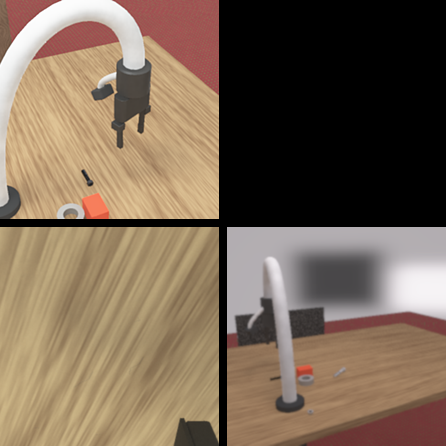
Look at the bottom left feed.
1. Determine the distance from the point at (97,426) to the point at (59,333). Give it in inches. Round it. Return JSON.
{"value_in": 3}
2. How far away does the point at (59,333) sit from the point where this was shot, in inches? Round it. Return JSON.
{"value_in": 8}
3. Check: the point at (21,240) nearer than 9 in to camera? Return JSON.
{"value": true}
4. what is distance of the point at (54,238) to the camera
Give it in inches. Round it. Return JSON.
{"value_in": 7}
